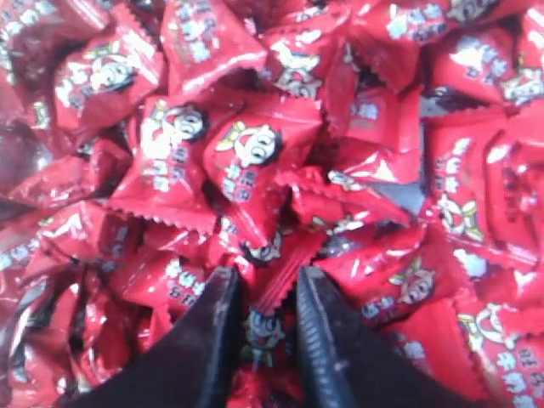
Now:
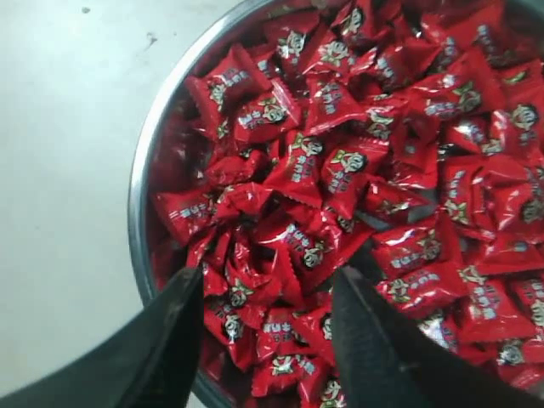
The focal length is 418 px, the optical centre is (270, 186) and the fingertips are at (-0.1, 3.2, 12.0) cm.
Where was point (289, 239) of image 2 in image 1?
[172, 288]
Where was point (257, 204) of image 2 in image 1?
[93, 241]
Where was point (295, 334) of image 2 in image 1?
out of view
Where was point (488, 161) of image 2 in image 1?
[516, 117]
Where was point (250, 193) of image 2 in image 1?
[78, 223]
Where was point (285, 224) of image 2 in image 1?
[162, 264]
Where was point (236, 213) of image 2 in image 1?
[65, 261]
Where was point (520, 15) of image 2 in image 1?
out of view
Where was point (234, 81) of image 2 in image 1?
[24, 23]
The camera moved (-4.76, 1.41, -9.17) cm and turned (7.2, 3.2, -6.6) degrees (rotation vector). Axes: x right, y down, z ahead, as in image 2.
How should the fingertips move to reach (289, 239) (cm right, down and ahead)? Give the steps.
Match in image 1: (172, 288)
Lens distortion: small
With the camera's turn undone = (172, 288) rotated by (-7.2, -3.2, 6.6) degrees = (128, 334)
Shift in x = 128 - 289 = -161 px
Pixels from centre = 128 - 270 = -142 px
Depth = (focal length * move right - pixels from centre * move ahead) / shift = (418 * (-4.76) - (-142) * (-9.17)) / (-161) = (-1989.68 - 1302.14) / (-161) = -3291.82 / (-161) = 20.4 cm
Right of the camera = (x - centre x) * depth / focal length = (289 - 270) * 20.4 / 418 = 0.9 cm
Down from the camera = (y - centre y) * depth / focal length = (239 - 186) * 20.4 / 418 = 2.6 cm
From the fingertips = (right, down, depth) - fingertips = (0.9, 2.6, 20.4) - (-0.1, 3.2, 12.0) = (1.0, -0.6, 8.4) cm
Is that point where the fingertips would close? no
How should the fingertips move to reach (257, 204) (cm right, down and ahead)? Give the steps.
Match in image 1: (93, 241)
Lens distortion: small
With the camera's turn undone = (93, 241) rotated by (-7.2, -3.2, 6.6) degrees = (52, 274)
Shift in x = 52 - 257 = -205 px
Pixels from centre = 52 - 270 = -218 px
Depth = (focal length * move right - pixels from centre * move ahead) / shift = (418 * (-4.76) - (-218) * (-9.17)) / (-205) = (-1989.68 - 1999.06) / (-205) = -3988.74 / (-205) = 19.5 cm
Right of the camera = (x - centre x) * depth / focal length = (257 - 270) * 19.5 / 418 = -0.6 cm
Down from the camera = (y - centre y) * depth / focal length = (204 - 186) * 19.5 / 418 = 0.8 cm
From the fingertips = (right, down, depth) - fingertips = (-0.6, 0.8, 19.5) - (-0.1, 3.2, 12.0) = (-0.5, -2.4, 7.5) cm
Is that point where the fingertips would close? no
